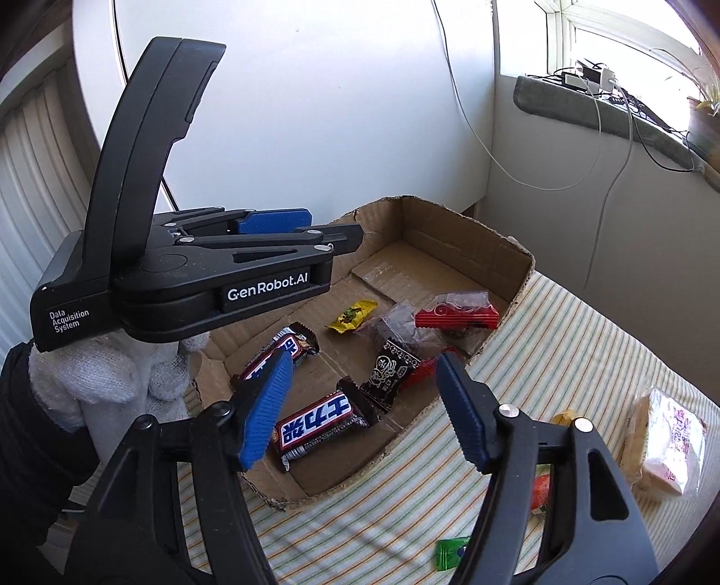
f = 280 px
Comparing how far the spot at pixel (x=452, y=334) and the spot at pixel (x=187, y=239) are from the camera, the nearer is the spot at pixel (x=187, y=239).
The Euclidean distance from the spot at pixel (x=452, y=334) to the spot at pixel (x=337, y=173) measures 24.0 cm.
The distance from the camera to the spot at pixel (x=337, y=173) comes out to 32.3 cm.
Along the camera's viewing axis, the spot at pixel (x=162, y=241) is 9.1 cm out.
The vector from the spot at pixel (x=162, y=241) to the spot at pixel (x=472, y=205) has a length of 67.6 cm.
